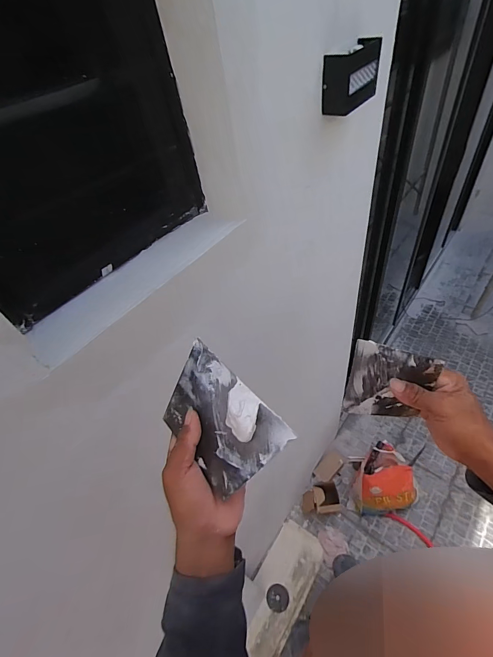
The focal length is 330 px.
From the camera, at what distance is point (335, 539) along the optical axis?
1752 mm

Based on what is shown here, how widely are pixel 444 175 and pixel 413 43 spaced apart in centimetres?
164.2

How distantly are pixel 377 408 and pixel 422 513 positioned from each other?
1855 millimetres

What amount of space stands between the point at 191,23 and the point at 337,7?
0.976 feet

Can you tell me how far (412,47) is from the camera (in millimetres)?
978

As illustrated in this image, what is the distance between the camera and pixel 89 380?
1.212ft

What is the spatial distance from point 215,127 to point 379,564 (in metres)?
2.08

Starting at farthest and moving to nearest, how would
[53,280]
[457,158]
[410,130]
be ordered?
[457,158]
[410,130]
[53,280]

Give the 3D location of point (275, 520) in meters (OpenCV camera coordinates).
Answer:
(0.158, 1.038, 1.768)

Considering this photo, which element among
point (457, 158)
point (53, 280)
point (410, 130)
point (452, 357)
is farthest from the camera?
point (452, 357)

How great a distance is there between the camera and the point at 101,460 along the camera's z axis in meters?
0.40

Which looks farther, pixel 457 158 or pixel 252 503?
pixel 457 158

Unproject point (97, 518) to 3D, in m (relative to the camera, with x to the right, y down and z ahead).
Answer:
(-0.182, 0.232, 0.399)

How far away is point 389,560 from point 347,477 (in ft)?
1.43

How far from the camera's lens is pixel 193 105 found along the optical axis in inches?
17.04

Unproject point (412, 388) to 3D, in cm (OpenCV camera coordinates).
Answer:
(19.3, 7.0, 38.0)

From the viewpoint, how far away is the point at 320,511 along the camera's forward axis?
172.5 cm

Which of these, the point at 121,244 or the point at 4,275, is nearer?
the point at 4,275

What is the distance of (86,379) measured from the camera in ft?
1.19

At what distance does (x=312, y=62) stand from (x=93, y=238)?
1.404 feet

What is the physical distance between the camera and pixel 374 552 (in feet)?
5.80

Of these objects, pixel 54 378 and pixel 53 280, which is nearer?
pixel 54 378

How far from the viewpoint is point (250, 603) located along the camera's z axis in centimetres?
163.6
